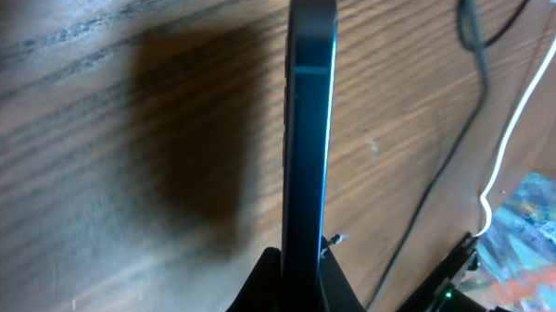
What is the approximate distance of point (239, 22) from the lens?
0.12 metres

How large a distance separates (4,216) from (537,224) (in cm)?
114.6

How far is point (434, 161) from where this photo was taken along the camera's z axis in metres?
0.30

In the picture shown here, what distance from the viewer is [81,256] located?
0.12 m

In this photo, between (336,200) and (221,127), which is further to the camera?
(336,200)

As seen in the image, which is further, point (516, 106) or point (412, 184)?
point (516, 106)

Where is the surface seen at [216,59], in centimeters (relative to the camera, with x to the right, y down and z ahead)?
(-2.4, -3.8, 11.8)

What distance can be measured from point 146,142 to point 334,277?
0.08 metres

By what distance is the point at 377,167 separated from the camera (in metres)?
0.23

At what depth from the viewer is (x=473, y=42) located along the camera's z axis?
0.828 ft

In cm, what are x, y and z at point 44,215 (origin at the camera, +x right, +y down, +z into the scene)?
(-7.9, 2.0, 10.2)

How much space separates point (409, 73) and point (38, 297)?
0.764 ft

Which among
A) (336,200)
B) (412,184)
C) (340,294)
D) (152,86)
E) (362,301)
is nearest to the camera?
(340,294)

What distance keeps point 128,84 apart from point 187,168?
4.2 cm

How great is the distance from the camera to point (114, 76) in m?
0.10

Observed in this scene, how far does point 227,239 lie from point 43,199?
8.6 cm

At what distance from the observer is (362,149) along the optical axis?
0.690ft

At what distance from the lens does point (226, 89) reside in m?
0.13

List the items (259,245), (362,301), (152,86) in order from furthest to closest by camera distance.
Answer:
(362,301) > (259,245) > (152,86)

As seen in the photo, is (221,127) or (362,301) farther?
(362,301)

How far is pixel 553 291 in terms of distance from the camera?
88.3cm

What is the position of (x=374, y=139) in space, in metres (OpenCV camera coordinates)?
(0.070, -0.012, 0.216)

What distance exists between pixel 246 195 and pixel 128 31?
0.09 meters
